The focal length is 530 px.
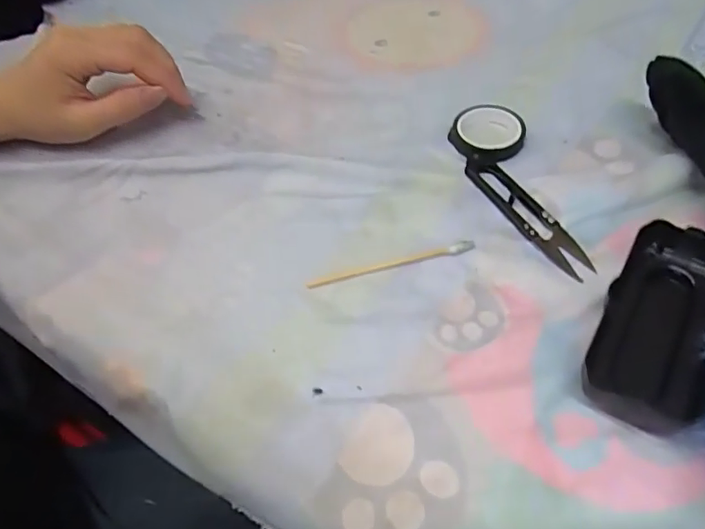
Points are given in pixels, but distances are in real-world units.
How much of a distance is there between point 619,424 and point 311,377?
147 millimetres

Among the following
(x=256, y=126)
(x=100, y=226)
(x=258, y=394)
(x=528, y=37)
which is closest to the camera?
(x=258, y=394)

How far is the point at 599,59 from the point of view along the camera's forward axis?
1.309ft

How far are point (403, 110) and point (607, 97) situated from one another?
14.8 centimetres

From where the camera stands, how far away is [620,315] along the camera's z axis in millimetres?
256

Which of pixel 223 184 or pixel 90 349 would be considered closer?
pixel 90 349

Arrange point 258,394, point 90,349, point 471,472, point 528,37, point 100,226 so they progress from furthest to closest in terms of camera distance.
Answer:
point 528,37
point 100,226
point 90,349
point 258,394
point 471,472

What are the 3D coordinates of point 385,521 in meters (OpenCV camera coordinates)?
(0.014, 0.108, 0.223)

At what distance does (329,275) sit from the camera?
300mm

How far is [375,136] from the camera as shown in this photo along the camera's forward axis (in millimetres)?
362

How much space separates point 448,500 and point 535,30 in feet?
1.232

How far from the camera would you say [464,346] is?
0.880 feet

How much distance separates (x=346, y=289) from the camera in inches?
11.56

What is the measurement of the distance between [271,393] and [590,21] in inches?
15.21

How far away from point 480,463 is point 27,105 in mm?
343

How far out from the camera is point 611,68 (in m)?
0.392

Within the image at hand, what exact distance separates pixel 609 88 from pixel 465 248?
18.9cm

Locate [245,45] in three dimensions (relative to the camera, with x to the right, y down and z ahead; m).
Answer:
(-0.088, -0.183, 0.453)

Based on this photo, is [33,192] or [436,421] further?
[33,192]

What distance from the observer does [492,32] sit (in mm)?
445

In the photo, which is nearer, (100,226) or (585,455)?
(585,455)

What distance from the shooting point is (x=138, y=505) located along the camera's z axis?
401mm

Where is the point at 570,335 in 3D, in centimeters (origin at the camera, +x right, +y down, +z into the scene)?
(11.0, 3.6, 26.2)
